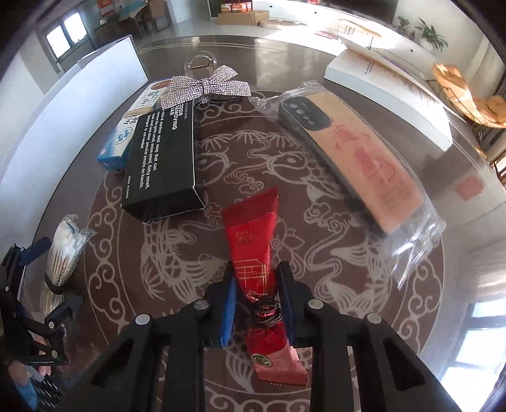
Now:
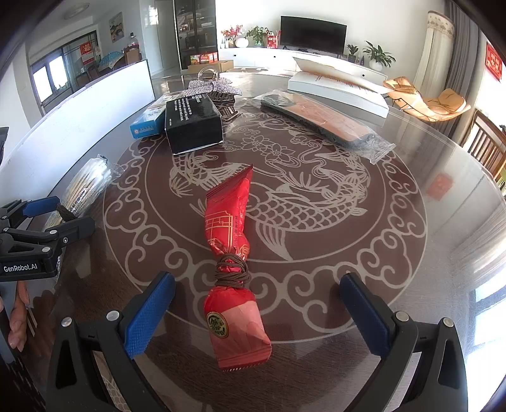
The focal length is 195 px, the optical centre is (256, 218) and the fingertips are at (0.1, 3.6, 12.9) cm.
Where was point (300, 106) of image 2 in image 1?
[334, 133]
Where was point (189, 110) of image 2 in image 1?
[156, 156]
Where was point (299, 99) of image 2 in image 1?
[335, 113]
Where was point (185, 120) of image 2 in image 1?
[143, 191]
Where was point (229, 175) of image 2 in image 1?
[206, 280]
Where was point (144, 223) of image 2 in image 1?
[123, 318]
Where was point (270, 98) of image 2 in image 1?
[294, 105]
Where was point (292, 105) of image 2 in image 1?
[324, 126]
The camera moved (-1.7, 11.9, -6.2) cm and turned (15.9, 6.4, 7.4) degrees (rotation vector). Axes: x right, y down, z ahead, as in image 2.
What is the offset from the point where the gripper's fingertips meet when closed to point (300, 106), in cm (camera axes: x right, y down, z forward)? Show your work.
Same point in image 1: (334, 133)
Lens distortion: too large to triangulate
Depth by eye ~ 23.9 cm
Right of the camera ~ 6.2 cm
Down from the camera ~ -15.7 cm
From the fingertips = (right, down, depth) - fingertips = (6.2, -15.7, 23.9) - (0.1, 3.6, 12.9) = (6.1, -19.3, 11.0) cm
Between the fingers? no
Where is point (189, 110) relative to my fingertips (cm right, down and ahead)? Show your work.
Same point in image 1: (156, 156)
Lens distortion: too large to triangulate
Depth by eye ~ 18.5 cm
Right of the camera ~ -7.4 cm
Down from the camera ~ -12.0 cm
From the fingertips = (right, down, depth) - fingertips = (-7.4, -12.0, 18.5) - (0.1, 3.6, 12.9) = (-7.5, -15.6, 5.6) cm
Between the fingers? no
